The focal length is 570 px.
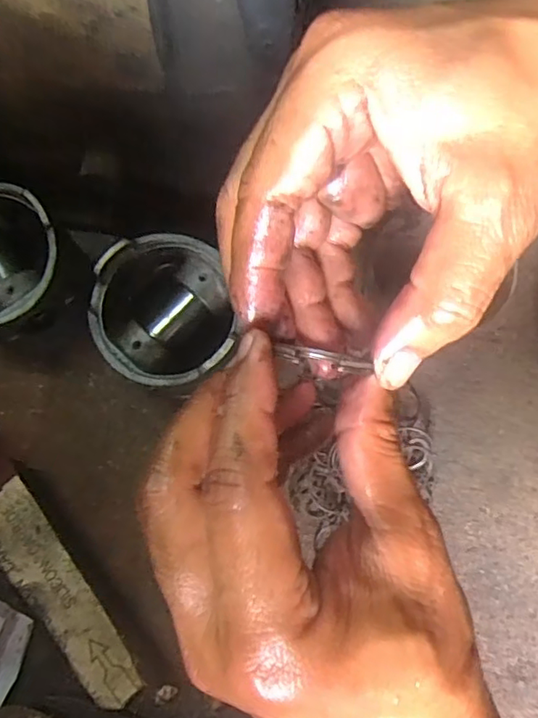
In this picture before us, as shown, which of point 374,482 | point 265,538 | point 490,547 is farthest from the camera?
point 490,547

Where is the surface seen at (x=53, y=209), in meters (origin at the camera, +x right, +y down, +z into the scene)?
(-0.159, -0.110, 0.419)

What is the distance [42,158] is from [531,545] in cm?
41.9

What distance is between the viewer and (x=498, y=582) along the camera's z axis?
38.2 centimetres

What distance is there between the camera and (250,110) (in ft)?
1.104

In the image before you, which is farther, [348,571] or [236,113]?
[236,113]

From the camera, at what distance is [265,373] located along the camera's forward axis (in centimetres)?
15.7

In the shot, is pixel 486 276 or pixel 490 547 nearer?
pixel 486 276

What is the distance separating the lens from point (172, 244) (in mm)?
355

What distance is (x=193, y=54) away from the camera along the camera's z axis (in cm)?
30.2

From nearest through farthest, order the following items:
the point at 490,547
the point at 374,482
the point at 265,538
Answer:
the point at 265,538, the point at 374,482, the point at 490,547

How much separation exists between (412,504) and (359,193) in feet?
0.337

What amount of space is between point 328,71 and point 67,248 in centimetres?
33.6

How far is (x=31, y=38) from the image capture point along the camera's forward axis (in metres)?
0.311

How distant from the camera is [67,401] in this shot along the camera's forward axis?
0.412m

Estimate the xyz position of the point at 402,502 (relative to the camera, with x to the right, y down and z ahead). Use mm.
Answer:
(39, 42, 167)

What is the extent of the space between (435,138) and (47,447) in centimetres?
34.8

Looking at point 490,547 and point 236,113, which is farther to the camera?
point 490,547

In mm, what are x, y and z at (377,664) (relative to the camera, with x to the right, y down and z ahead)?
(27, 77, 144)

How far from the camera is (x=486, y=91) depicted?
145mm

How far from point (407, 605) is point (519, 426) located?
11.22 inches

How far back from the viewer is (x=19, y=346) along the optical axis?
1.378 ft
